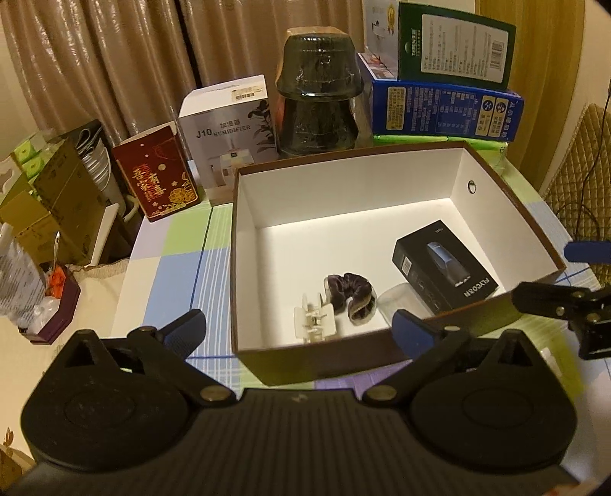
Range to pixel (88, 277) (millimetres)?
From the lens, pixel (88, 277) is about 763 millimetres away.

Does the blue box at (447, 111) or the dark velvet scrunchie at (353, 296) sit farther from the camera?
Looking at the blue box at (447, 111) and the dark velvet scrunchie at (353, 296), the one further back is the blue box.

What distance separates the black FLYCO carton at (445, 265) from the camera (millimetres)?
The camera sees the black FLYCO carton at (445, 265) at a depth of 308 millimetres.

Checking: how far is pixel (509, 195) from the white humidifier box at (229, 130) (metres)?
A straight line from pixel (509, 195) to the white humidifier box at (229, 130) would be 0.395 metres long.

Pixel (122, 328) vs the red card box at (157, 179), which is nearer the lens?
Between the red card box at (157, 179) and pixel (122, 328), the nearer to the camera turns out to be pixel (122, 328).

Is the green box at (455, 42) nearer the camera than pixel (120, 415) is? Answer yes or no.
no

